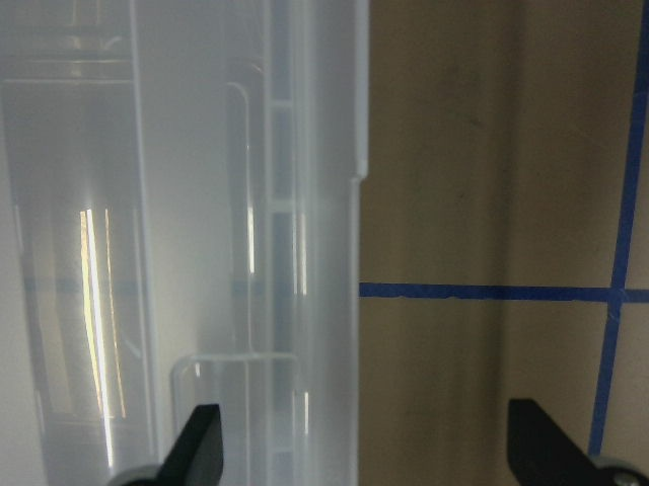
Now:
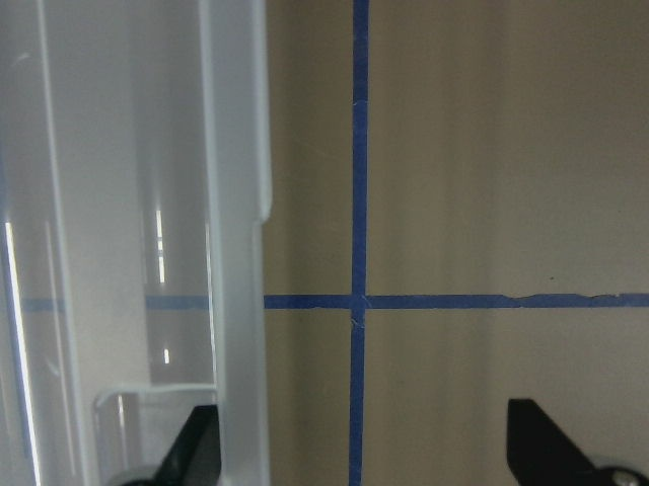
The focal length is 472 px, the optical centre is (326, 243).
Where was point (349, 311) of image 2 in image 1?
[606, 304]
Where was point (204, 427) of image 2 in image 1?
on the gripper
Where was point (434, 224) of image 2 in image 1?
out of view
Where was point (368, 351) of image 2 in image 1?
[620, 345]
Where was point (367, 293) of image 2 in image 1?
[626, 286]
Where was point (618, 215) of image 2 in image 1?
out of view
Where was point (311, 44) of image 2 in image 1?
[599, 33]
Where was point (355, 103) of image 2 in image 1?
[636, 95]
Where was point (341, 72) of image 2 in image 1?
[625, 63]
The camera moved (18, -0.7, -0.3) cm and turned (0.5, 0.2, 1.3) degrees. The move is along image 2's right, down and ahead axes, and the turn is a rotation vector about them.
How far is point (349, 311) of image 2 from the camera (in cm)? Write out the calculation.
In image 1: (606, 304)
Lens distortion: small
With the camera's turn undone = (606, 304) rotated by (-0.5, -0.2, -1.3) degrees = (605, 302)
Disparity in x = 605 - 349 = 256 px
Pixels from centre = 605 - 326 = 279 px
Depth = (focal length * move right - pixels from centre * move ahead) / disparity = (472 * 18 - 279 * (-0.3)) / 256 = (8496 - (-83.7)) / 256 = 8579.7 / 256 = 33.5 cm
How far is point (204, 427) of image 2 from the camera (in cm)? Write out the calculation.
In image 1: it moves with the camera, so can't triangulate
Depth by eye ≈ 13.0 cm
